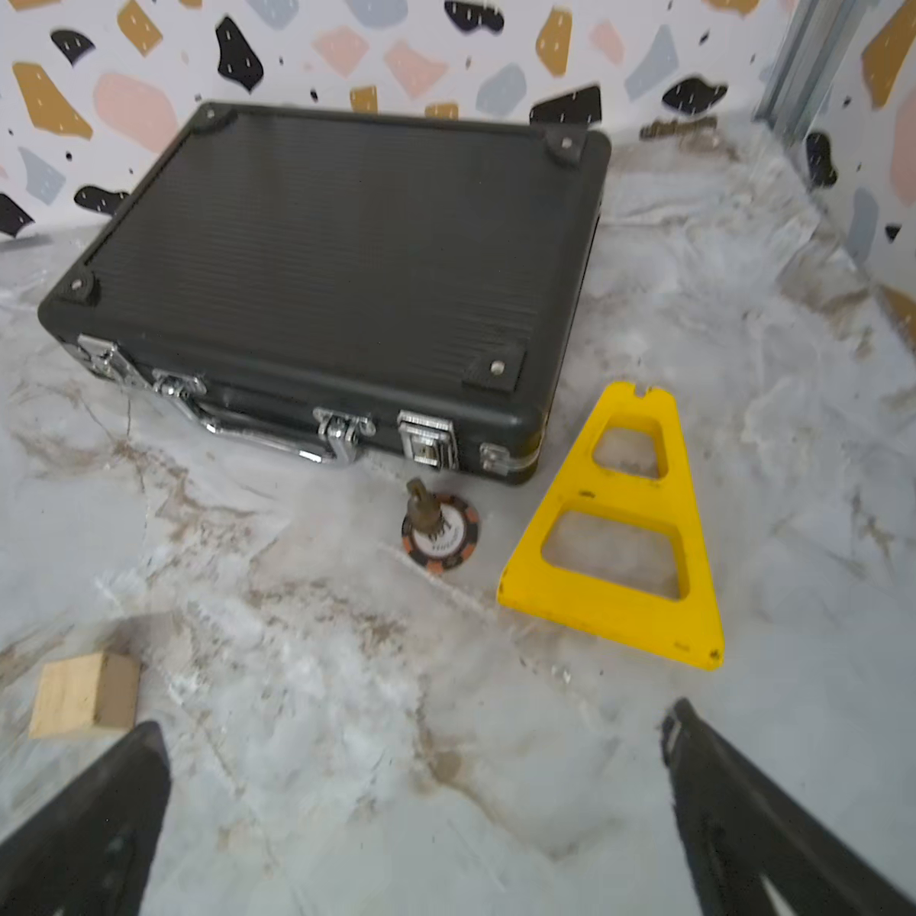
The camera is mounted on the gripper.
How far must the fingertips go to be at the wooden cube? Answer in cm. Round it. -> It's 20 cm.
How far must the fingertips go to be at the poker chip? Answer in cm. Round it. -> It's 17 cm.
